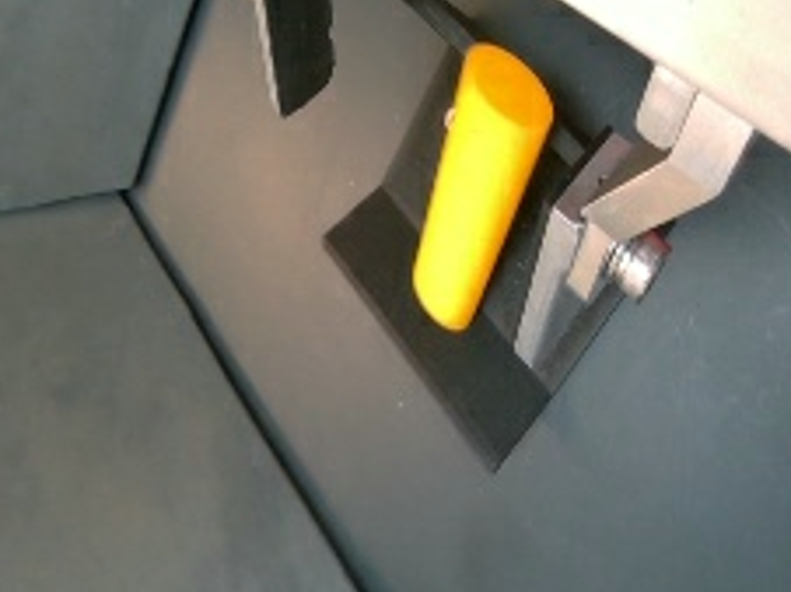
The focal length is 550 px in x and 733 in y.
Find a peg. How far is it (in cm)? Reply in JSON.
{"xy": [481, 183], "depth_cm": 19.6}
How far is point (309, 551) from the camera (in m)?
0.328
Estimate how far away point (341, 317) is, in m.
0.321
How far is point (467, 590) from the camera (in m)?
0.292
